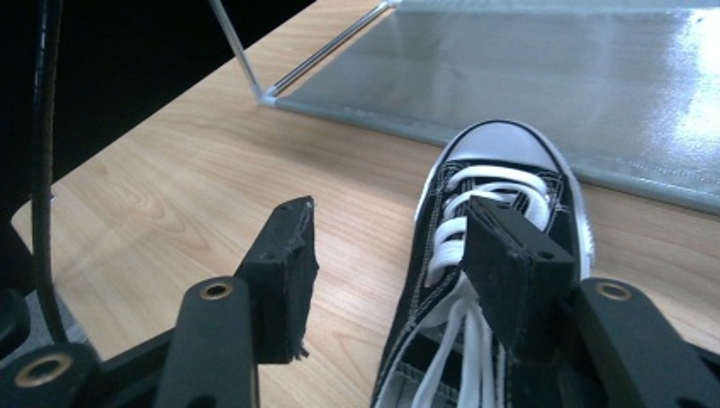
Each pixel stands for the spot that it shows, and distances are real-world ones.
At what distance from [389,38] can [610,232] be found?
0.349 meters

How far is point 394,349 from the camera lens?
12.8 cm

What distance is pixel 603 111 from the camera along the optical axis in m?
0.272

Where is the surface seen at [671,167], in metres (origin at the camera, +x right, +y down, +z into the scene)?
(0.191, -0.022, 0.224)

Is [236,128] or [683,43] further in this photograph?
[236,128]

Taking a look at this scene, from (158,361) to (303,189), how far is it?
9.91 inches

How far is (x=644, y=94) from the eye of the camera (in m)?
0.272

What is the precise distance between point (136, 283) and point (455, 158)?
261mm

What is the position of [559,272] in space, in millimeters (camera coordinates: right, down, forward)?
(37, 13, 68)

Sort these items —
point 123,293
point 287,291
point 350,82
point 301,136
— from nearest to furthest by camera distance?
point 287,291 < point 123,293 < point 301,136 < point 350,82

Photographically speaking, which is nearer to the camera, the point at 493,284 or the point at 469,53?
the point at 493,284

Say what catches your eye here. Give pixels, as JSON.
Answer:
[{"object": "black cable", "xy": [38, 170]}]

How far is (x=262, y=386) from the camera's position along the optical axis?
20.5 centimetres

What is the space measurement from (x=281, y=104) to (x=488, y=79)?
0.721 ft

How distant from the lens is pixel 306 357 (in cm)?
21.0

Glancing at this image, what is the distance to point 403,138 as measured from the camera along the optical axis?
1.053 ft

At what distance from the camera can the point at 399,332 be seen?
13.2 cm

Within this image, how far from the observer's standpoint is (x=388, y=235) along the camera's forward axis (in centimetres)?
25.4
